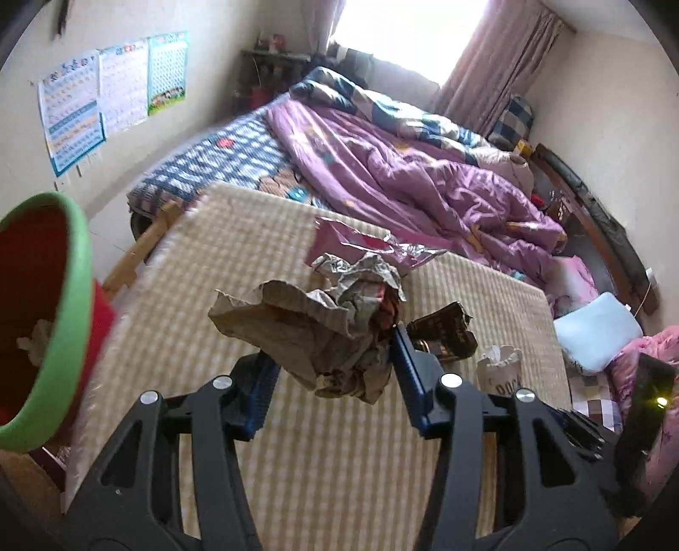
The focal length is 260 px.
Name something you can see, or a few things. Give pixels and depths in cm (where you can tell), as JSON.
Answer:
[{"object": "dark brown wrapper", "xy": [446, 335], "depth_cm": 20.8}, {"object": "checked mat", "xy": [340, 466], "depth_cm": 14.1}, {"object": "wall", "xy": [212, 92], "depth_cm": 173.3}, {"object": "crumpled grey-brown paper wad", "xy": [314, 322], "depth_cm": 8.8}, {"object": "pink foil wrapper", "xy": [352, 244], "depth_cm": 22.2}, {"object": "light blue pillow", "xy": [594, 331]}]

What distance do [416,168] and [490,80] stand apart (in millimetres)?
2069

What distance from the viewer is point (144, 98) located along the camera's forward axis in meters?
1.06

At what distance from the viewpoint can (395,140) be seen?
1.28 m

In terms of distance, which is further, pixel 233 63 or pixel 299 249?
pixel 233 63

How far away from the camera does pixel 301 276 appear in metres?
0.23

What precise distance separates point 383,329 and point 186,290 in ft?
0.56

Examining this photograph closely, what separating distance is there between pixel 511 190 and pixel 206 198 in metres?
1.27

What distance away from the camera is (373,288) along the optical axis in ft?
0.32

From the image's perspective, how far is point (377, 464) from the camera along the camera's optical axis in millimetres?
147

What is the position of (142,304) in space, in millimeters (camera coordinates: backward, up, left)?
(-166, -32, 159)

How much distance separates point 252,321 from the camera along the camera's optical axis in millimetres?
89

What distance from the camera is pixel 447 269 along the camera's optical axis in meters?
0.30

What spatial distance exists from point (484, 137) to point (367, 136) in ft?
5.79

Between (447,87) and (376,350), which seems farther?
(447,87)

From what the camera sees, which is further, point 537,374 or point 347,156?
point 347,156

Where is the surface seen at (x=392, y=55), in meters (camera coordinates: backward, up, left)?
(-1.919, 2.081, -0.533)

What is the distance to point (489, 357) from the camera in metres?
0.20
